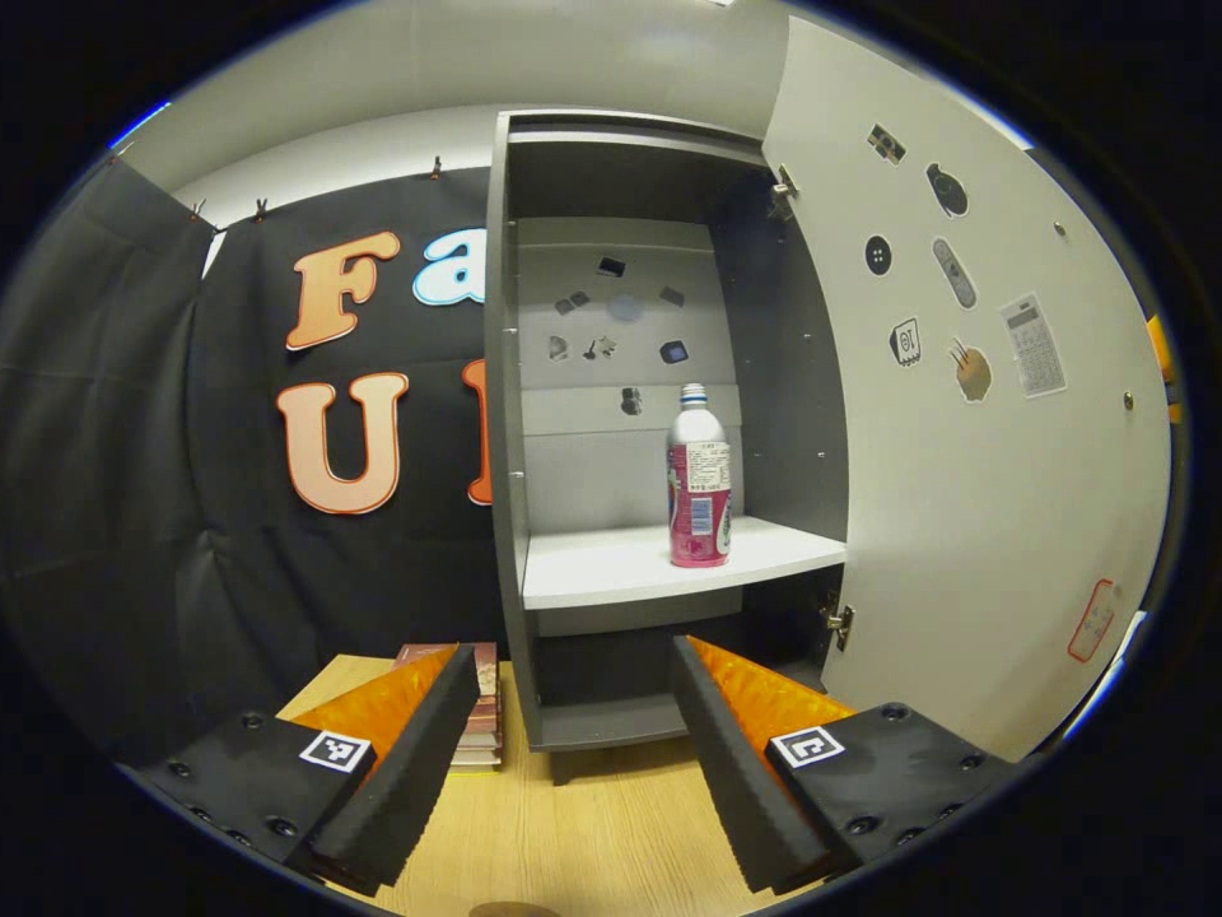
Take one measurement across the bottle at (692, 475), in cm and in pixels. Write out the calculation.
Actual size ≈ 6.2 cm
Edge pixels: (667, 476), (729, 474)
Size in pixels = √((729 − 667)² + (476 − 474)²) = 62 px
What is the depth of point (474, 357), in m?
0.775
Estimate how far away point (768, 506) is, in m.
0.563
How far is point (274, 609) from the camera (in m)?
0.739
